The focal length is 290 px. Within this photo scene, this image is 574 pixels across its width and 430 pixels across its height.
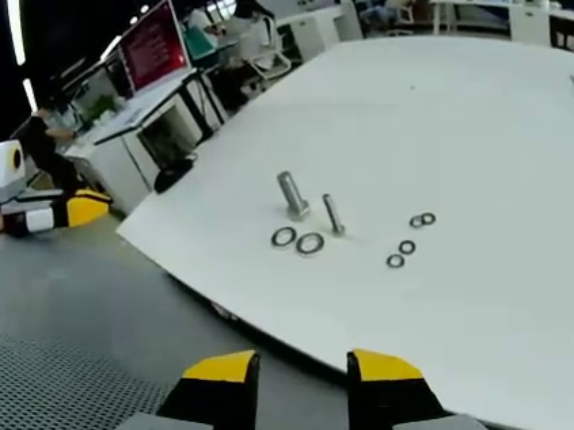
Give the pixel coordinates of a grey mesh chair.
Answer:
(53,376)

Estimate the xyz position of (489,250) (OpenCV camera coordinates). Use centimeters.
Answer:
(21.6, 3.6, 24.9)

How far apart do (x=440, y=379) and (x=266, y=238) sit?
276mm

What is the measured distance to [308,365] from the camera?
24.5 centimetres

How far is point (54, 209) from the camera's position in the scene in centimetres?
22.6

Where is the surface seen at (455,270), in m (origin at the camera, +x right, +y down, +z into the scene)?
(0.171, 0.055, 0.252)

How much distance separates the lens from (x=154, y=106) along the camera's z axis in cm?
63.0

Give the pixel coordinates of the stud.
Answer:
(291, 191)

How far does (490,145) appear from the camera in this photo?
35.5cm

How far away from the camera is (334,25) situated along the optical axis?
10.489ft

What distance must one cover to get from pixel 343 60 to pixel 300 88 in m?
0.258

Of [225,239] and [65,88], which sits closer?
[225,239]

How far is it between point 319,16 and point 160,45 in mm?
3015

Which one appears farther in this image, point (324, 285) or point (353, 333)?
point (324, 285)

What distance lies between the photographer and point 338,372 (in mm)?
230

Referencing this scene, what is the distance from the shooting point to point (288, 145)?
0.553 metres

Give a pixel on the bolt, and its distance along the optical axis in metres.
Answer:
(334, 215), 0.330 metres

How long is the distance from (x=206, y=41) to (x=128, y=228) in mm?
1917

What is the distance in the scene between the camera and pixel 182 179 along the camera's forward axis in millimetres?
631

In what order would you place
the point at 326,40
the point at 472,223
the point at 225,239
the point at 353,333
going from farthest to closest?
1. the point at 326,40
2. the point at 225,239
3. the point at 472,223
4. the point at 353,333
